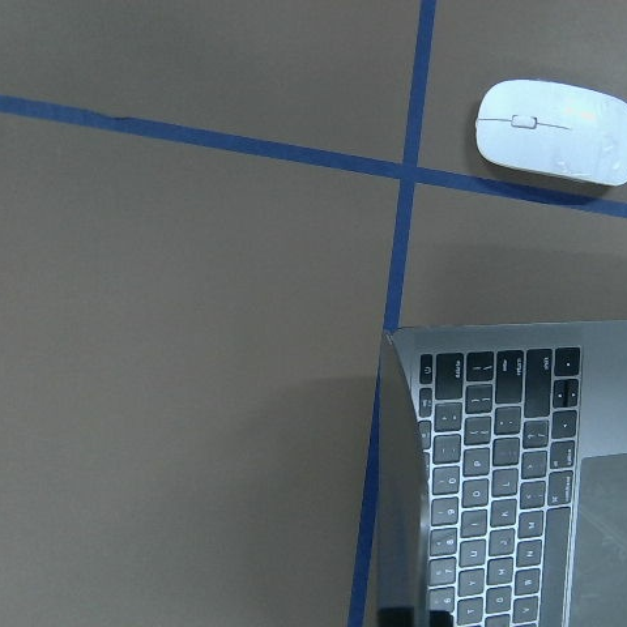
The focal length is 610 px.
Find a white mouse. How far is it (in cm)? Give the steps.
Location: (553, 129)
Edge pixels: (550, 173), (567, 85)
Span in pixels = √((567 − 550)² + (173 − 85)²) = 90 px
True span ≈ 5.7 cm
Distance from the camera = focal length × true span / span in pixels = 610 × 5.7 / 90 = 38.6 cm
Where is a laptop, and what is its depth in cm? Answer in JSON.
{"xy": [538, 457], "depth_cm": 33.0}
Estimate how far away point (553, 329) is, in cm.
32.5
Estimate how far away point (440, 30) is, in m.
0.393
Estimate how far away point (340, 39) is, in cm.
38.2
